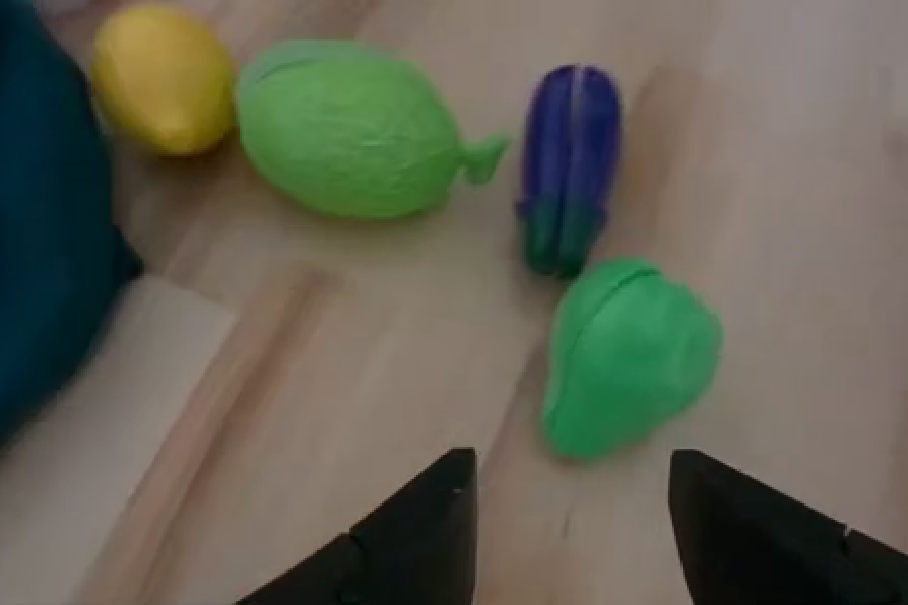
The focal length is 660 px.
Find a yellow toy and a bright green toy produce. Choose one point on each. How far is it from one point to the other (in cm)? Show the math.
Yellow toy: pixel (161, 61), depth ≈ 19.7 cm
Bright green toy produce: pixel (346, 122), depth ≈ 19.1 cm
Difference across the image ≈ 6.2 cm
Depth difference = 19.7 - 19.1 = 0.6 cm
Total distance = √(difference across the image² + depth difference²) = √(6.2² + 0.6²) = 6.2 cm
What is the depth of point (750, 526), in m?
0.077
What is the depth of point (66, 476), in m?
0.194
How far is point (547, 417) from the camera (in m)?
0.196
